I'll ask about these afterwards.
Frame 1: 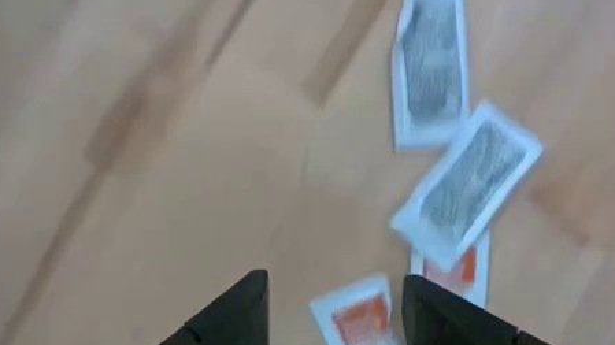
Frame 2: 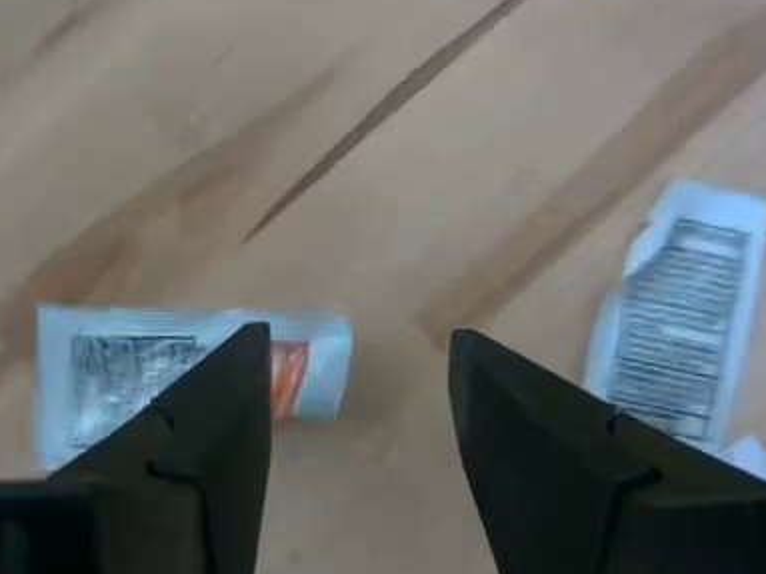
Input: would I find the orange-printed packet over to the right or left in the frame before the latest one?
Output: right
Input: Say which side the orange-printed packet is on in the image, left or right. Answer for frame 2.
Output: left
